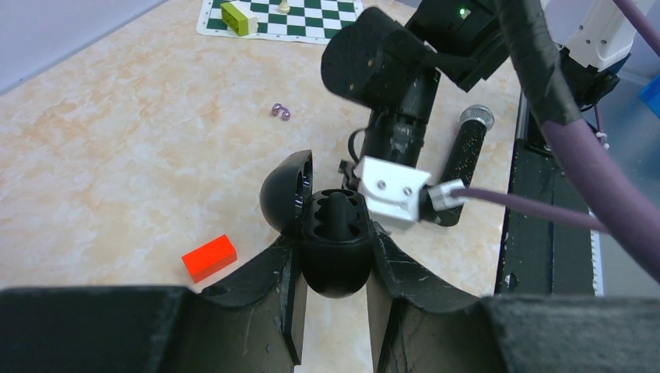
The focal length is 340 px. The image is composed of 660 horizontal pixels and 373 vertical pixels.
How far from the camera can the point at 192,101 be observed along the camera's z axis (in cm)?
51.0

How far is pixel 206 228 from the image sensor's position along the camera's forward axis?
0.40 metres

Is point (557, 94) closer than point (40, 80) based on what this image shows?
Yes

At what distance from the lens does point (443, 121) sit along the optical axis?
1.863 feet

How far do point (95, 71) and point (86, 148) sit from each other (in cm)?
16.1

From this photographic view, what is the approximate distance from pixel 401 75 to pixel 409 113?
0.135ft

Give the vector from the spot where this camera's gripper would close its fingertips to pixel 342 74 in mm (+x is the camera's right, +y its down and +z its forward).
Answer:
(6, -107, 114)

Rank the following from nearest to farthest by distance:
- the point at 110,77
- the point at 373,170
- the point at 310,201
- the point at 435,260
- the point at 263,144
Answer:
the point at 310,201
the point at 373,170
the point at 435,260
the point at 263,144
the point at 110,77

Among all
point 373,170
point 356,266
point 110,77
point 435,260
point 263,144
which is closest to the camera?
point 356,266

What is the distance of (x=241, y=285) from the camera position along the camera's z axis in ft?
0.25

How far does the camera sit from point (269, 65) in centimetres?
58.7

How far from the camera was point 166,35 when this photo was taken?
1.951ft

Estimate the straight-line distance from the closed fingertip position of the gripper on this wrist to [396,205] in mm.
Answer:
101

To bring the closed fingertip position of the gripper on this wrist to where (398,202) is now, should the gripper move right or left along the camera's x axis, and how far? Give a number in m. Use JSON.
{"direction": "right", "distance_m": 0.045}

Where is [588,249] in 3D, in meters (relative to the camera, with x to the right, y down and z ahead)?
(0.344, 0.086, 0.452)

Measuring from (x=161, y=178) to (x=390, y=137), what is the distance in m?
0.30

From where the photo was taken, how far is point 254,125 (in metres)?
0.50

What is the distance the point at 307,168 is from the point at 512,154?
0.51 m

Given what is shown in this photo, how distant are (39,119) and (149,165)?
6.79 inches

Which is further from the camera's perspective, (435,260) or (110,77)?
(110,77)

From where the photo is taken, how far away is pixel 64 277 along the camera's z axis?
34.1 centimetres

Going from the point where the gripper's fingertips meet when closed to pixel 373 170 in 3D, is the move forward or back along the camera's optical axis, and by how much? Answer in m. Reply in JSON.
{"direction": "forward", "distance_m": 0.095}

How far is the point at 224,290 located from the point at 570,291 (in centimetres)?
47.3

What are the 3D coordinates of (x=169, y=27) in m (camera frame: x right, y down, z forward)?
(-0.303, -0.290, 0.608)

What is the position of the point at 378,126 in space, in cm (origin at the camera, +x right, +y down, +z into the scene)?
(4.0, -5.6, 31.2)

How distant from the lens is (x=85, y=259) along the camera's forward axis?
35.4 centimetres

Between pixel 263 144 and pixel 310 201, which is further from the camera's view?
pixel 263 144
